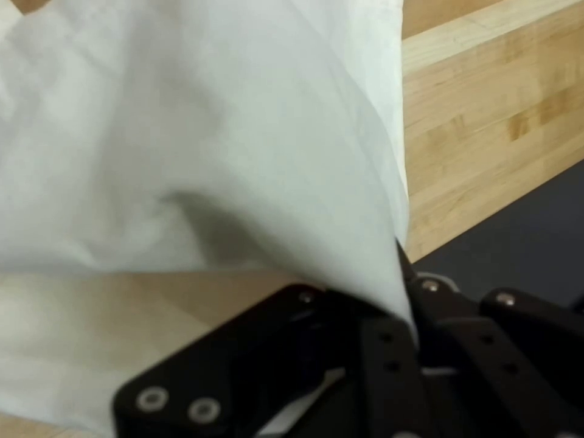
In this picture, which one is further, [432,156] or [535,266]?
[535,266]

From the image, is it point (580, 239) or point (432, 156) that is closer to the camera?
point (432, 156)

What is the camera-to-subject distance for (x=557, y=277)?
89.02 inches

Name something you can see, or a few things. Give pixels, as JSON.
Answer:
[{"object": "bag", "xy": [198, 121]}]

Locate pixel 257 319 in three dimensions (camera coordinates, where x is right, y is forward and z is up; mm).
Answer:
(-8, 107, -24)

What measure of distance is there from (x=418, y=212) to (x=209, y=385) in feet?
1.10

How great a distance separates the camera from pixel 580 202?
6.879 ft

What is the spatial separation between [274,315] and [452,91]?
0.32 m

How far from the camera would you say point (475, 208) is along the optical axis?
43.2 centimetres

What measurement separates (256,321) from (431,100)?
30.1cm

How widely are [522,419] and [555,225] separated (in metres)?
2.32

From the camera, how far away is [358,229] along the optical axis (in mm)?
127

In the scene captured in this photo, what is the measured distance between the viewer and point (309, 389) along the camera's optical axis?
0.390 ft

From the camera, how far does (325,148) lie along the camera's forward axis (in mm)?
136

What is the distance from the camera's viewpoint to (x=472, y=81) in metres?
0.37

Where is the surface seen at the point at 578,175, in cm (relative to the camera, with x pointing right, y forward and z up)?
(129.6, 200.7, 19.7)

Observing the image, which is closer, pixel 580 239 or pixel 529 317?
pixel 529 317

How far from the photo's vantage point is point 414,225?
15.69 inches
